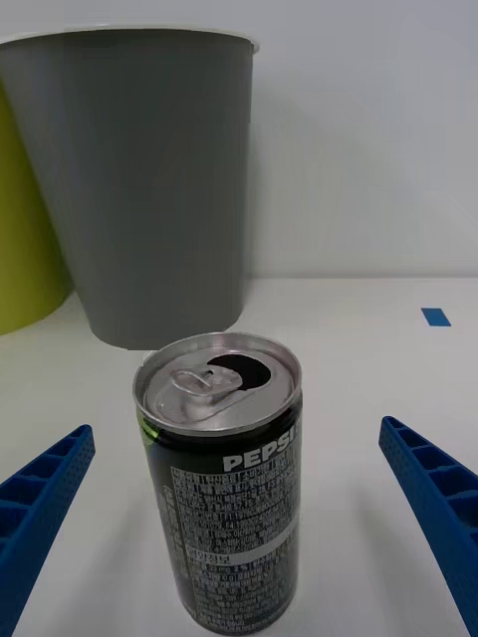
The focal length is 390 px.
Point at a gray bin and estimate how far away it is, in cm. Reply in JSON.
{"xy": [141, 169], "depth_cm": 27.0}
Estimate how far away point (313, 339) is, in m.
0.345
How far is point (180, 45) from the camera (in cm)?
23.8
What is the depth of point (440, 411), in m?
0.251
